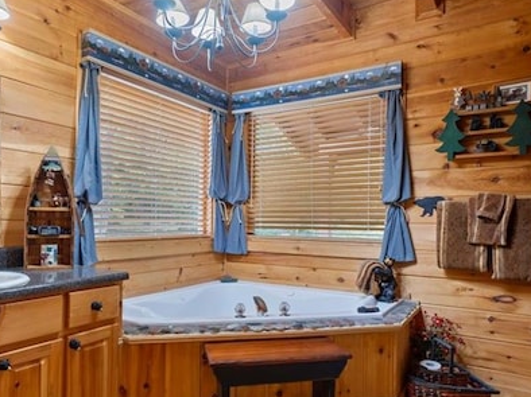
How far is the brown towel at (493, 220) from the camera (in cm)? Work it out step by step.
Opposite edges: (490, 193), (490, 246)
Physical size ≈ 32.6 cm
Apparent size = 246 - 193 = 53 px
Focal length ≈ 430 px
Distance from the camera = focal length * physical size / apparent size = 430 * 32.6 / 53 = 264.5 cm
